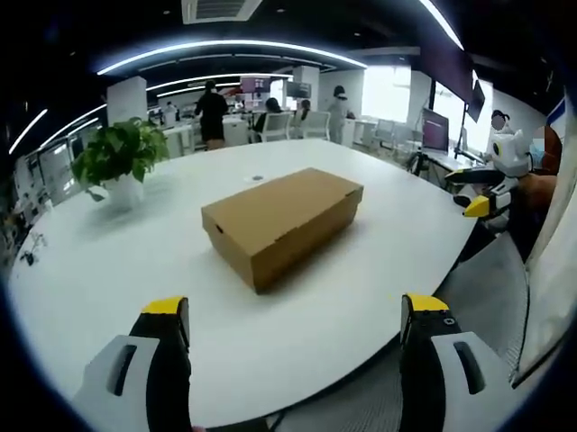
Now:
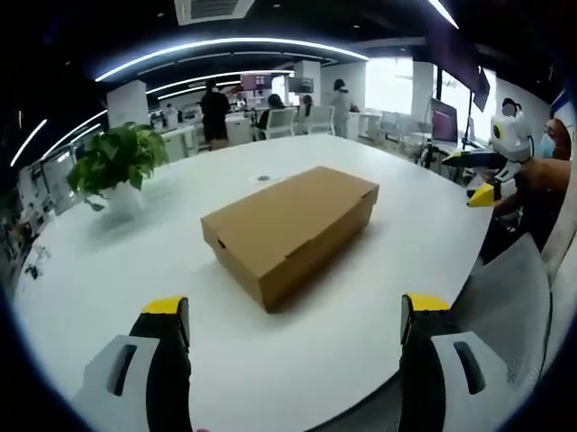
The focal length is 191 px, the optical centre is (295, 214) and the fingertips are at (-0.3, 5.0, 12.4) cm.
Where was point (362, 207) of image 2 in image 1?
[347, 205]
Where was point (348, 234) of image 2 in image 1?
[332, 229]
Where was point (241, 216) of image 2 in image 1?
[237, 207]
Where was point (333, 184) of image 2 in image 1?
[321, 183]
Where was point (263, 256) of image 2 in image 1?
[255, 238]
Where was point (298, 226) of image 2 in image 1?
[287, 217]
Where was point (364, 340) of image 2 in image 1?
[347, 321]
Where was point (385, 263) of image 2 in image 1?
[368, 257]
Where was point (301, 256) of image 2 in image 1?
[287, 244]
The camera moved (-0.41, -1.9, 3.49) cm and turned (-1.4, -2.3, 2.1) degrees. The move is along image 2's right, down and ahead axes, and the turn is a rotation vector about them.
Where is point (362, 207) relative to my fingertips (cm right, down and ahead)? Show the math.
Match in image 1: (347, 205)
Lens distortion: small
Without the rotation = (347, 205) rotated by (1.4, 2.3, -2.1) degrees = (355, 198)
Shift in y = 198 − 207 = -9 px, too small to triangulate
Depth ≈ 32.8 cm
Right of the camera ≈ 12.1 cm
Down from the camera ≈ -1.3 cm
From the fingertips = (right, down, depth) − fingertips = (12.1, -1.3, 32.8) − (-0.3, 5.0, 12.4) = (12.4, -6.3, 20.4) cm
Between the fingers? no
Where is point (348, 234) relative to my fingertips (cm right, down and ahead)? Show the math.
Match in image 1: (332, 229)
Lens distortion: too large to triangulate
Depth ≈ 33.0 cm
Right of the camera ≈ 9.4 cm
Down from the camera ≈ 3.5 cm
From the fingertips = (right, down, depth) − fingertips = (9.4, 3.5, 33.0) − (-0.3, 5.0, 12.4) = (9.7, -1.5, 20.6) cm
Between the fingers? no
